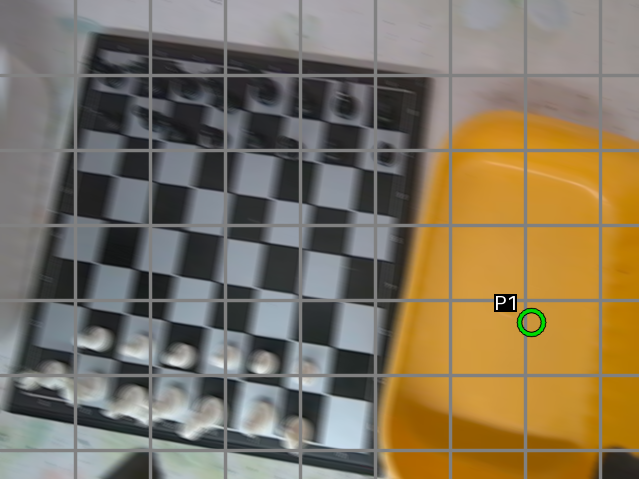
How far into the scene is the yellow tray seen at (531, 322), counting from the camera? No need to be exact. 34 centimeters
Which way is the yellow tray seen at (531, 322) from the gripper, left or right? right
